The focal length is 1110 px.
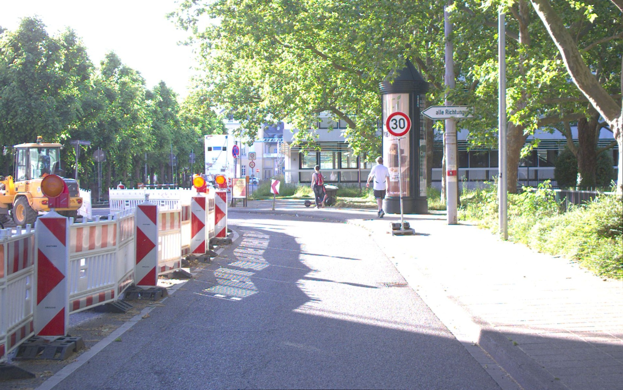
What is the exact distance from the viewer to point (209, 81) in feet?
191

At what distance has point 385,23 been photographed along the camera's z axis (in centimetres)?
3013

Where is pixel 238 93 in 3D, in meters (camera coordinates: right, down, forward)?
(-3.57, -4.87, 55.84)

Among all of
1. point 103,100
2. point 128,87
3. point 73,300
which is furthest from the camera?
point 128,87

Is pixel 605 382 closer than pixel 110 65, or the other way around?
pixel 605 382

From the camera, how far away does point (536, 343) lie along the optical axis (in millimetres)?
9601

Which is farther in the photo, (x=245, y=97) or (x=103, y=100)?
(x=103, y=100)

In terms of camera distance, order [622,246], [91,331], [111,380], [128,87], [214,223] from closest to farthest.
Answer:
1. [111,380]
2. [91,331]
3. [622,246]
4. [214,223]
5. [128,87]

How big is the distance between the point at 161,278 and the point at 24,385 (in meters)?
5.81

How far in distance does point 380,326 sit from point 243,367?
2879 mm

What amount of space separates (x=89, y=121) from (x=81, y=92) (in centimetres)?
601

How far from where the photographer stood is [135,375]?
341 inches

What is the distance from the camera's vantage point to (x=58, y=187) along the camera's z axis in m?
35.5

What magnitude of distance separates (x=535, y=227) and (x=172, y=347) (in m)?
13.7

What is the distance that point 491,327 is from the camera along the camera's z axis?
35.5 ft

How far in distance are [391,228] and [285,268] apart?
1026 cm

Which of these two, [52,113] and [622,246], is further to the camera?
[52,113]

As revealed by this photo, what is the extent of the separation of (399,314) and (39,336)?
4.72 meters

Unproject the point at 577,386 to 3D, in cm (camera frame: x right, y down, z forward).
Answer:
(187, 135, 776)

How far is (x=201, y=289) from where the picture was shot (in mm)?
15350

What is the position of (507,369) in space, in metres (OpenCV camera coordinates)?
(1.63, 1.46, 9.17)

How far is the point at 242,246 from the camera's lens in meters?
24.0

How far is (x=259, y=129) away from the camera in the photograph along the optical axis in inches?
2538
